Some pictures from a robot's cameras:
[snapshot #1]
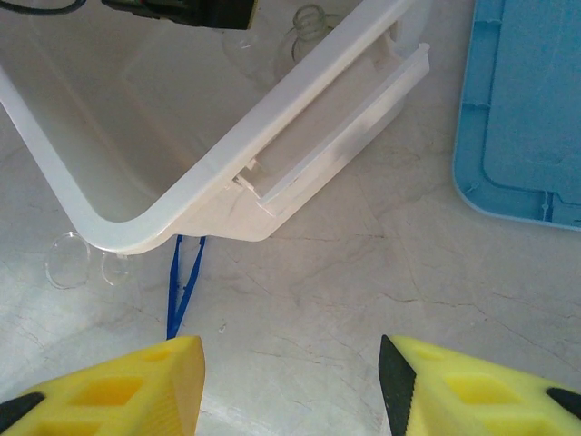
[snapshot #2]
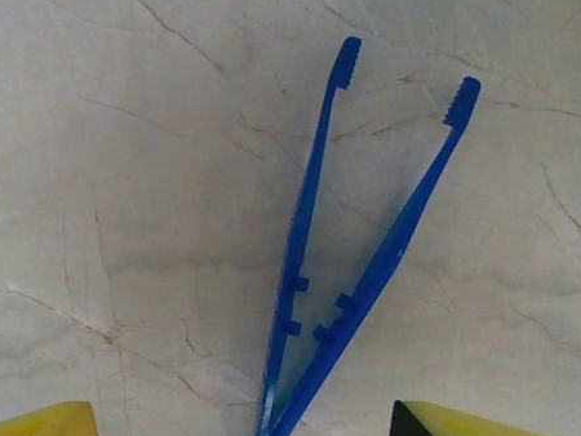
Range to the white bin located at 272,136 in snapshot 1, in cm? Maybe 15.2 cm.
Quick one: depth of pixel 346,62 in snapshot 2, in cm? It's roughly 10.5 cm from the lens.
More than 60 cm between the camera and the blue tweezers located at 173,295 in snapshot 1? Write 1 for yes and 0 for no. 0
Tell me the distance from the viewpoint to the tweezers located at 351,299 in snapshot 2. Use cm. Around 11.4 cm.
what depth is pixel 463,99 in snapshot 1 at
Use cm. I'd say 29.0 cm.
